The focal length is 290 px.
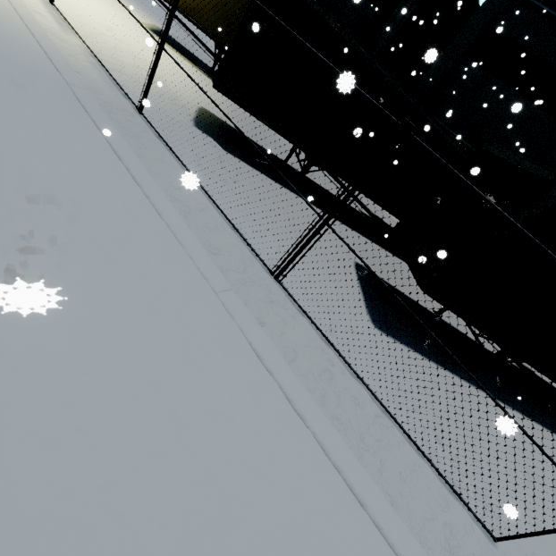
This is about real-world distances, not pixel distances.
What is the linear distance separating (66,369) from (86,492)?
915 mm

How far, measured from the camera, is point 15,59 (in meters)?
4.77

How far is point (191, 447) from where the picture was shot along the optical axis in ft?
8.11

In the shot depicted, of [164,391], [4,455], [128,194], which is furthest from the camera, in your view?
[128,194]

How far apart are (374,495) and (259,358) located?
6.47 ft

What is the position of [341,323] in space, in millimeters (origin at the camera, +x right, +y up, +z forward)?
(1250, -884, 5613)

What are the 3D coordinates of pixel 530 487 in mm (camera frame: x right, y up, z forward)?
(5256, -4365, 5983)

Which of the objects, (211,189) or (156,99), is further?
(156,99)

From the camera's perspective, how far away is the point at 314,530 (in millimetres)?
2608

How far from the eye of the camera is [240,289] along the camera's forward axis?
4.48m

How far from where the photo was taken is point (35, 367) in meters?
2.20

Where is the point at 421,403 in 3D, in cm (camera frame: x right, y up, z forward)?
(281, -247, 563)

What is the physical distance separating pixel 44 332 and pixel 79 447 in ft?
3.23

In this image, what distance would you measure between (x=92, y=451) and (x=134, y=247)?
2.30 meters

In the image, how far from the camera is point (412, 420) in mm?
4864

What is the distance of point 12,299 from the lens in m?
0.66

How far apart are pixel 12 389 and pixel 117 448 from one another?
2.80 ft

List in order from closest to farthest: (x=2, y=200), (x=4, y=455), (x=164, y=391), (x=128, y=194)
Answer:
(x=4, y=455)
(x=164, y=391)
(x=2, y=200)
(x=128, y=194)

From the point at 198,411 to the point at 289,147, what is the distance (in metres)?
13.4

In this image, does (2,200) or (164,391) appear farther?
(2,200)

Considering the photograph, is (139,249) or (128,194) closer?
(139,249)

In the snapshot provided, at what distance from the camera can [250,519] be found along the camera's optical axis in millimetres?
2366

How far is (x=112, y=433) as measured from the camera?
7.23 ft
